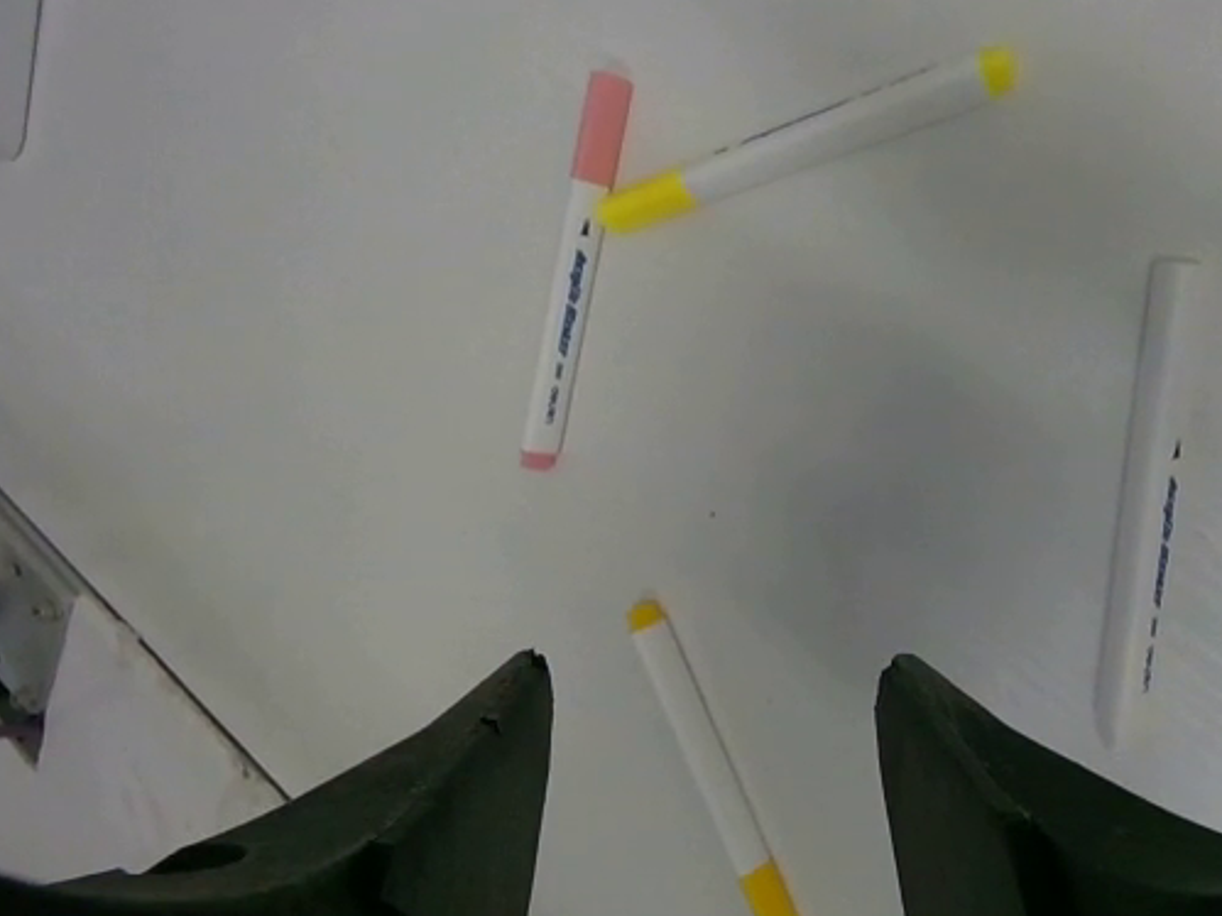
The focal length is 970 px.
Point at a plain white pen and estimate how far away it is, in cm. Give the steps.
Position in the image: (1149, 498)
Opposite edges: (1115, 748), (1180, 258)
Apparent size = √((1180 − 1115)² + (748 − 258)²) = 494 px
Actual size ≈ 12.5 cm
Depth = focal length × actual size ÷ apparent size = 970 × 12.5 ÷ 494 = 24.5 cm
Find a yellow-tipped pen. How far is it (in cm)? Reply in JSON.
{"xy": [716, 780], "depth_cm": 31.1}
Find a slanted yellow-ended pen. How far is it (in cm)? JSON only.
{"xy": [802, 140], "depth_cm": 26.0}
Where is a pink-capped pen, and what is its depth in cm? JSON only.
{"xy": [564, 277], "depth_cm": 30.0}
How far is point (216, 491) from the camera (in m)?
0.403
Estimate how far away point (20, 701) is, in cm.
49.4
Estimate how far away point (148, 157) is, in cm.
38.3
